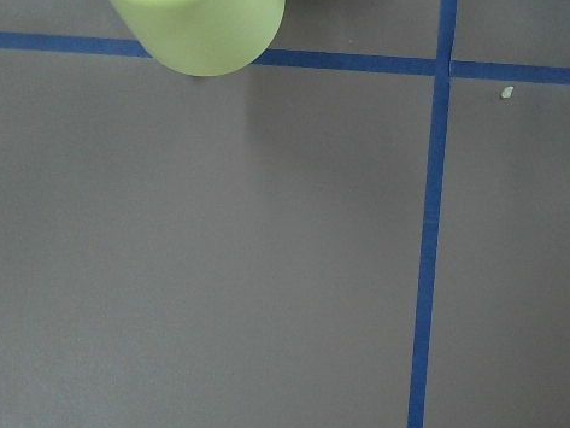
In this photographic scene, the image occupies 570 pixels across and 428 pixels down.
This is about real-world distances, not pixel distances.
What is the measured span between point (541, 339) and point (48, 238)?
313mm

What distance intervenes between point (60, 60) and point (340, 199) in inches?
7.50

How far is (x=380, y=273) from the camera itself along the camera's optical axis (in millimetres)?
343

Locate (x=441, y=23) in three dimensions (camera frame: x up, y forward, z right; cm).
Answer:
(11.4, 33.2, 9.4)

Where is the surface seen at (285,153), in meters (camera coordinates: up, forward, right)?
(0.037, 0.344, 0.000)

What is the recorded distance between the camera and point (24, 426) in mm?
368

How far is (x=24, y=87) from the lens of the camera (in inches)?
14.01

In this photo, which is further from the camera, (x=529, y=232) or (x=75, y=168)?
(x=75, y=168)

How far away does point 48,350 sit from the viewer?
1.193 ft

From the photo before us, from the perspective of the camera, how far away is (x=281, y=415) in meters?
0.35

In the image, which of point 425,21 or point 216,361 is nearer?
point 425,21

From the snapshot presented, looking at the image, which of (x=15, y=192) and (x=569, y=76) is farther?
(x=15, y=192)

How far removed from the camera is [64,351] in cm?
36.3

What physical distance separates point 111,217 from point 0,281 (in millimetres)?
82

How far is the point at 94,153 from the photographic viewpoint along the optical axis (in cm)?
35.4

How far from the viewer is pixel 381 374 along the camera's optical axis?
0.35m

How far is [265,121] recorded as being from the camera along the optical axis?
0.34 meters

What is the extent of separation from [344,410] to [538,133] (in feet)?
0.68

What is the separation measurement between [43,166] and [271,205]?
0.469 feet

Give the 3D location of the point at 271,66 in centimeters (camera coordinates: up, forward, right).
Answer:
(8.9, 34.2, -0.8)

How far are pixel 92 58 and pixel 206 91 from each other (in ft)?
0.24
